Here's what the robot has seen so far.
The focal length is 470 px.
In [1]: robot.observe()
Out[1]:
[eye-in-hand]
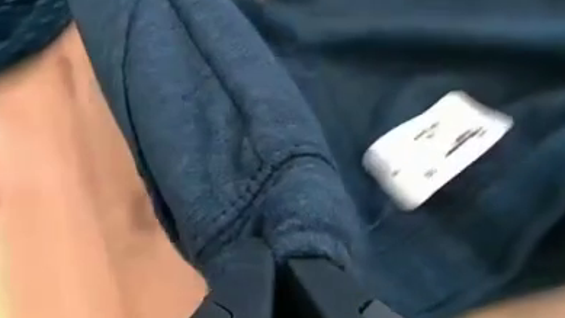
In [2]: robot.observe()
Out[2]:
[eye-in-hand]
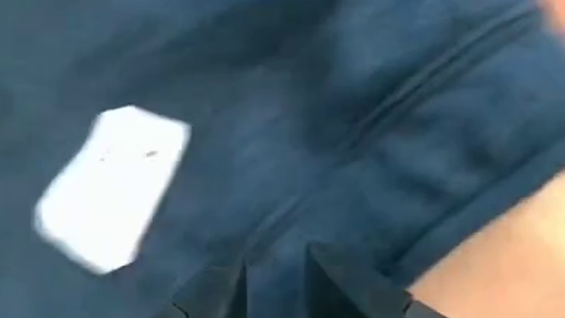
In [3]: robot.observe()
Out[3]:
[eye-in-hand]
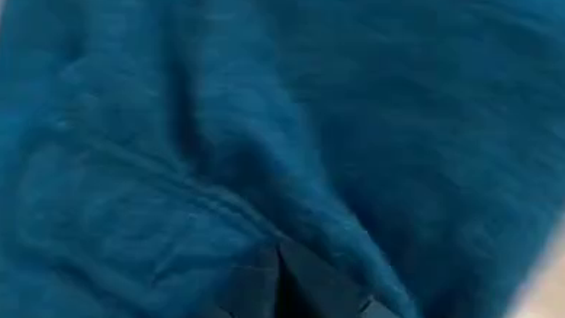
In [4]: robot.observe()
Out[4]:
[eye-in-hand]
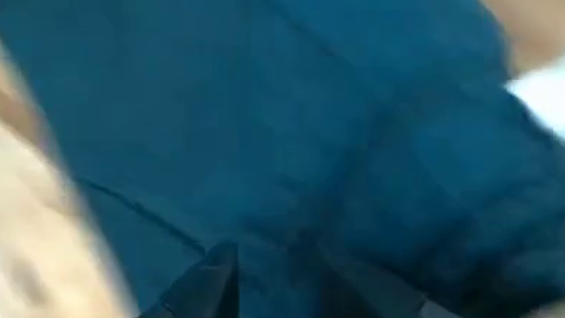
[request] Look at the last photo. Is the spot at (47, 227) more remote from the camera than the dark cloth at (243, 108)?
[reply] yes
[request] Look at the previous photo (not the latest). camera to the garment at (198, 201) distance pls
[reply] 5.0 inches
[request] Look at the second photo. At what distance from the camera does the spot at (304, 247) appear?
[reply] 5.5 inches
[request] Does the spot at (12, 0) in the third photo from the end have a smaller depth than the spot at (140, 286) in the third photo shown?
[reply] no
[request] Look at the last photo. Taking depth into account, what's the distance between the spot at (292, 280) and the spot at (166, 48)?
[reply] 4.0 inches
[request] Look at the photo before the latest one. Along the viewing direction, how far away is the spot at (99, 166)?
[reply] 5.4 inches
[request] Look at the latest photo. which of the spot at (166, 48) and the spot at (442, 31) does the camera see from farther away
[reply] the spot at (166, 48)
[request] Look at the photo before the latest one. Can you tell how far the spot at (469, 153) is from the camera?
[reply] 4.6 inches
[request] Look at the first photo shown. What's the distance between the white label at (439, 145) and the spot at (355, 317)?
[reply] 6.1 inches
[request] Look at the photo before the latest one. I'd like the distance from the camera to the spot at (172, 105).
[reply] 5.3 inches
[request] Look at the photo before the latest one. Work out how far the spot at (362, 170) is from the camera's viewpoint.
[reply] 4.8 inches
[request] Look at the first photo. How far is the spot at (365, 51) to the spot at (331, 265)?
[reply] 7.0 inches
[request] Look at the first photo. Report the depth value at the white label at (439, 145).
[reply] 8.2 inches
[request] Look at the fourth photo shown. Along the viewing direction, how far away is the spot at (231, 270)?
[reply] 3.4 inches
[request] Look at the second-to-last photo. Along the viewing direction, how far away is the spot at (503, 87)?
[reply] 4.5 inches
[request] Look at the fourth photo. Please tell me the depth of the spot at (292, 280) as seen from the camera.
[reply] 6.1 inches
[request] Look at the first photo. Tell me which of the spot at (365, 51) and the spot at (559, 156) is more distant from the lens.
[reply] the spot at (365, 51)
